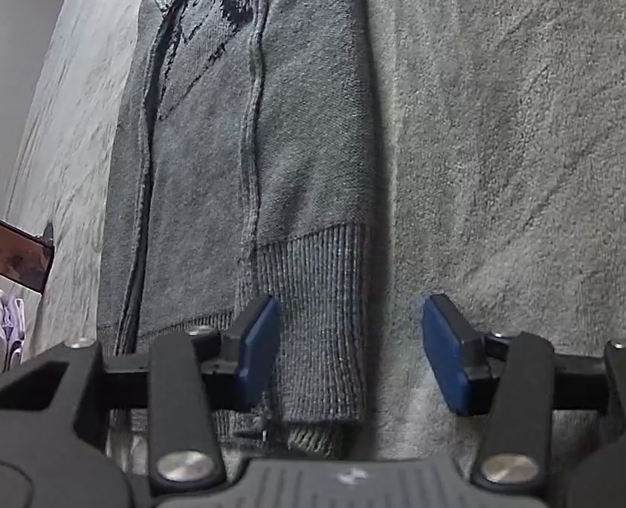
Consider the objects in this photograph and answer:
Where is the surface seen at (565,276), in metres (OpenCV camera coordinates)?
(0.060, 0.007, 0.122)

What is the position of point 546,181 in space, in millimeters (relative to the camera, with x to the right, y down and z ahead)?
(59, -17, 131)

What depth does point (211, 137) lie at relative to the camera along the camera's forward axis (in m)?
0.298

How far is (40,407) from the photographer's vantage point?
76 mm

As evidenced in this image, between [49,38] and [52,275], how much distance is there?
1.850 m

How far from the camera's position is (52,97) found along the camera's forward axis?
102.3 cm

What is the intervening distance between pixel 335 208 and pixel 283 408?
0.072 metres

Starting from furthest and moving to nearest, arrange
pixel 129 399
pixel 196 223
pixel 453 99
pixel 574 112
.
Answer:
pixel 196 223, pixel 453 99, pixel 574 112, pixel 129 399

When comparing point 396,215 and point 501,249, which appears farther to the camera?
point 396,215

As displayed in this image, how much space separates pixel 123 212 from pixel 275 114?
0.199 metres

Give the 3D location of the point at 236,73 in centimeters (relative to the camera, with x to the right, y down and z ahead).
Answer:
(-4.2, -9.6, 28.5)

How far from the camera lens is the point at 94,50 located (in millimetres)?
729

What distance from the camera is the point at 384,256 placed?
0.580 ft

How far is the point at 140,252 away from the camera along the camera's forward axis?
35.0 centimetres

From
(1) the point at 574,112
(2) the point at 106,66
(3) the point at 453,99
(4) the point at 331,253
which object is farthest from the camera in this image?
(2) the point at 106,66

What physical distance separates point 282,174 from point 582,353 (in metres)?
0.141

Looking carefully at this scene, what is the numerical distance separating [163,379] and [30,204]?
39.79 inches

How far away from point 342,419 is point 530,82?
0.376ft

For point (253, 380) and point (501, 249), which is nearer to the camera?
point (253, 380)

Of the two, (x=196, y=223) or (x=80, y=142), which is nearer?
(x=196, y=223)

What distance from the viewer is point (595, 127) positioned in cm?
12.0

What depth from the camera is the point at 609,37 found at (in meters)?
0.118

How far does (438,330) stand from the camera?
112mm
